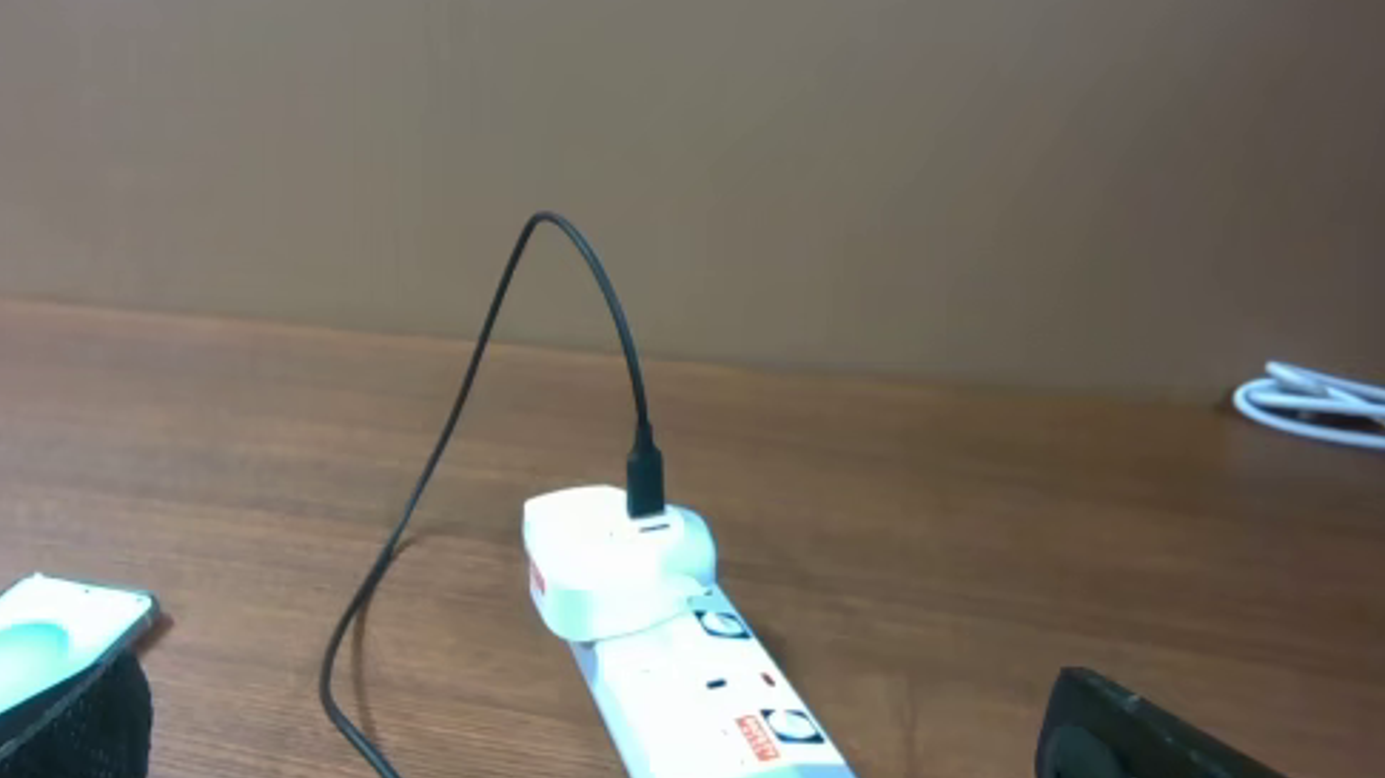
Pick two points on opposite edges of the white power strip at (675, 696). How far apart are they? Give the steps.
True size: about 6.5 cm
Endpoints: (610, 731), (764, 651)
Size in pixels = sqrt((764 - 610)^2 + (731 - 651)^2) = 174 px
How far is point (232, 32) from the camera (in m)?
0.610
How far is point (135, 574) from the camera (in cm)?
41.4
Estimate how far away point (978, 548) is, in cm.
45.2
